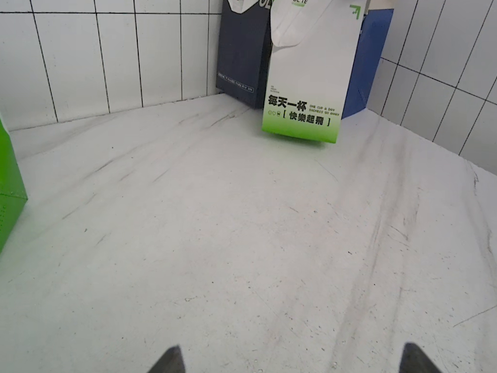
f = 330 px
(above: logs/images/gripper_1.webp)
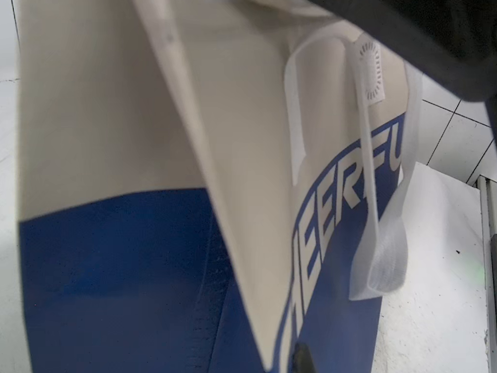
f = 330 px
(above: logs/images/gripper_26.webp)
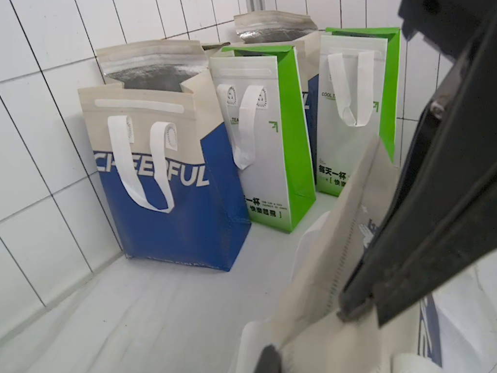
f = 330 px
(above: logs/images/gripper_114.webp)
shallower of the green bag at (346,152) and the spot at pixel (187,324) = spot at pixel (187,324)
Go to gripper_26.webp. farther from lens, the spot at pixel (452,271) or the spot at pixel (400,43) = spot at pixel (452,271)
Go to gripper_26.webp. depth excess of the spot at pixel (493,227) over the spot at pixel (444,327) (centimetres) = 14.1
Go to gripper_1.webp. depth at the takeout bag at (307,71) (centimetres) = 48.6
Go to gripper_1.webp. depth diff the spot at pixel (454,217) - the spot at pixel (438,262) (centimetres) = 6.8
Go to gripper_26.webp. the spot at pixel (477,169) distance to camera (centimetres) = 57.6
